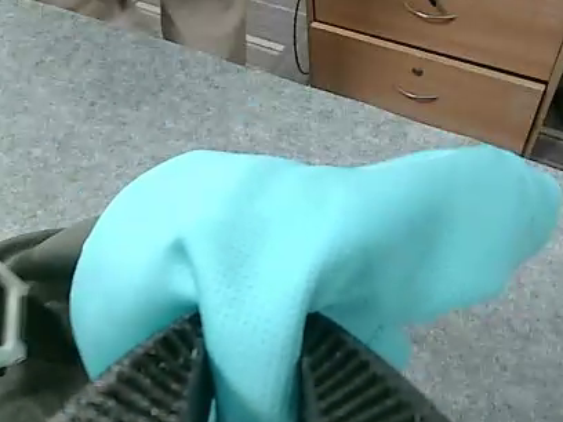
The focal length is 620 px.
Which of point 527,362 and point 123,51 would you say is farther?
point 123,51

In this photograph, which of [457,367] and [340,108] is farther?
[340,108]

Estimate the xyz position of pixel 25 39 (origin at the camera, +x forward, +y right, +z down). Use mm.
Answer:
(570, -229, -154)

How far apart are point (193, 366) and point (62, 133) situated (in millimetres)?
438

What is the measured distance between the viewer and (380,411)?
94mm

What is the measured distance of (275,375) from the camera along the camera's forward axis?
0.11 metres

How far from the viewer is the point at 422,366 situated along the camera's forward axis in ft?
1.20

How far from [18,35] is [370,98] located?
2.372 feet

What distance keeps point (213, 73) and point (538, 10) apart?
1.880 feet

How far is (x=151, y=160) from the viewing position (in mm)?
477

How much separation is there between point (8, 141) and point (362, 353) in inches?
18.53

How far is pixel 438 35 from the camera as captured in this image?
98.9cm

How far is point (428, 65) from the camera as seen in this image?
40.75 inches

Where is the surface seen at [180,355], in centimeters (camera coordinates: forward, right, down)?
(10.8, -1.7, 2.5)

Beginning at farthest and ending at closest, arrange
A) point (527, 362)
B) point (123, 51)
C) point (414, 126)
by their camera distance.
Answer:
1. point (123, 51)
2. point (414, 126)
3. point (527, 362)

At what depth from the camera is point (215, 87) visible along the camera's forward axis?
50.7 cm

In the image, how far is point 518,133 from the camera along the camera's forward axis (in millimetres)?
1053

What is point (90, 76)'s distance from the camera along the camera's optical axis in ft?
1.75

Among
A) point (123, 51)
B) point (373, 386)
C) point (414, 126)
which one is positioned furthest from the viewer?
point (123, 51)

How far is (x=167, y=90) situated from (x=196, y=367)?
43.2 centimetres

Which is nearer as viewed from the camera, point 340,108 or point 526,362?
point 526,362

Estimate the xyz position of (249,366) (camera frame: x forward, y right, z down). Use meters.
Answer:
(0.113, -0.006, 0.028)
